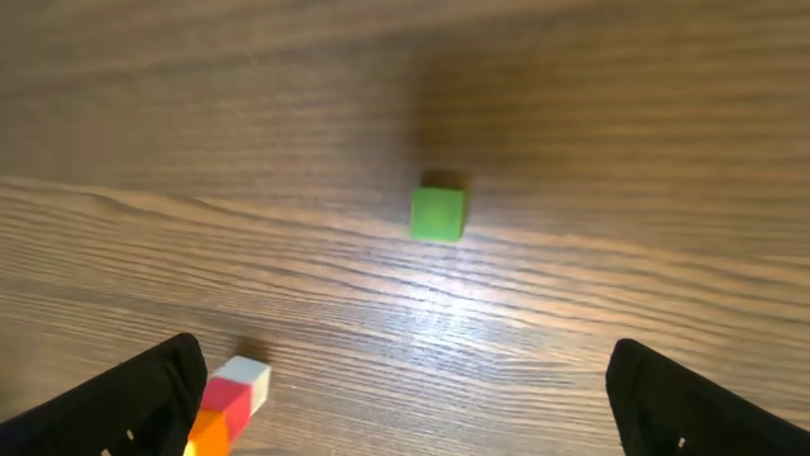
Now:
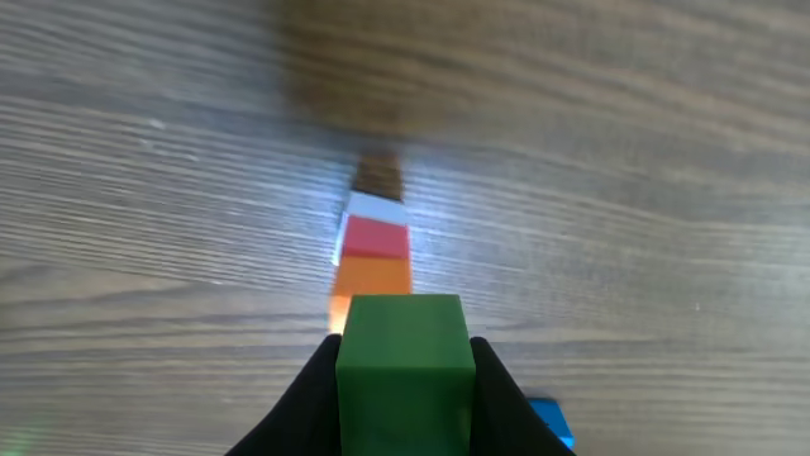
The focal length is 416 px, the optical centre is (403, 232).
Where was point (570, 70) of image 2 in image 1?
[368, 273]
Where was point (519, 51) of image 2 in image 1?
[331, 262]
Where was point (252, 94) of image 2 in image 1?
[176, 293]
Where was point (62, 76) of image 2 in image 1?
[82, 286]
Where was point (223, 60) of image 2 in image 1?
[161, 274]
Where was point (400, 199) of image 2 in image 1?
[269, 362]
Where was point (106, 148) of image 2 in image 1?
[99, 326]
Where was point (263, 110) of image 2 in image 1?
[182, 303]
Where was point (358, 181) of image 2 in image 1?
[240, 349]
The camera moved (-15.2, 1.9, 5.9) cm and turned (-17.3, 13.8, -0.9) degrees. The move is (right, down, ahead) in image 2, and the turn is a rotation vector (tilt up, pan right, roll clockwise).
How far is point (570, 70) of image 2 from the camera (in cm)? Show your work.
In image 1: (368, 273)
Lens distortion: small
Corrected for the turn = (368, 273) rotated by (17.3, -13.8, 0.9) degrees = (261, 143)
Parallax in x = 261 - 570 = -309 px
Pixels from centre = 261 - 403 = -142 px
Depth = (focal length · move right - pixels from centre · move ahead) / parallax = (416 · (-15.2) - (-142) · 5.9) / (-309) = (-6323.2 - (-837.8)) / (-309) = -5485.4 / (-309) = 17.8 cm
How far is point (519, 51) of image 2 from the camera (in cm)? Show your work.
In image 1: (331, 262)
Lens distortion: small
Corrected for the turn = (331, 262) rotated by (17.3, -13.8, 0.9) degrees = (217, 129)
Parallax in x = 217 - 519 = -302 px
Pixels from centre = 217 - 403 = -186 px
Depth = (focal length · move right - pixels from centre · move ahead) / parallax = (416 · (-15.2) - (-186) · 5.9) / (-302) = (-6323.2 - (-1097.4)) / (-302) = -5225.8 / (-302) = 17.3 cm
